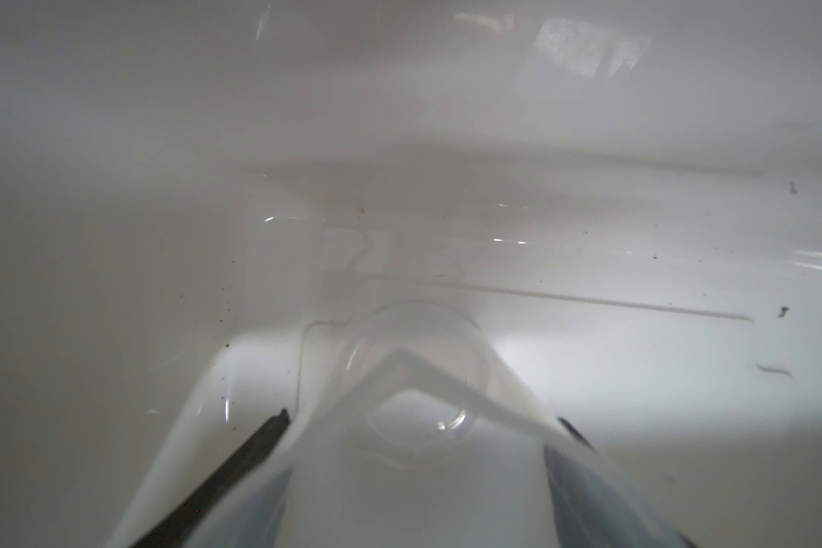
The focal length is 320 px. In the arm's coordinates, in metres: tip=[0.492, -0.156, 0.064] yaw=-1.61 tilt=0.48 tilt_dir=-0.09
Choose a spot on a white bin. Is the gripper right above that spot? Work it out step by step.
White bin: pixel (623, 216)
Spot straight below the gripper: (413, 386)
Error right in the picture ≈ 0.087 m
Error up in the picture ≈ 0.066 m
Picture right, in the arm's axes = (cos(yaw), sin(yaw)) = (cos(-1.61), sin(-1.61)) = (-0.039, -0.999)
Picture up, in the arm's axes = (-sin(yaw), cos(yaw)) = (0.999, -0.039)
Move = error right * picture right + error up * picture up = 0.087 * (-0.039, -0.999) + 0.066 * (0.999, -0.039) = (0.063, -0.089) m
Goal = tip + move = (0.492, -0.156) + (0.063, -0.089) = (0.555, -0.245) m
Distance to move = sqrt(0.063^2 + (-0.089)^2) = 0.109 m
Lined up (within 0.02 m)? 0.109 >= 0.02, so no
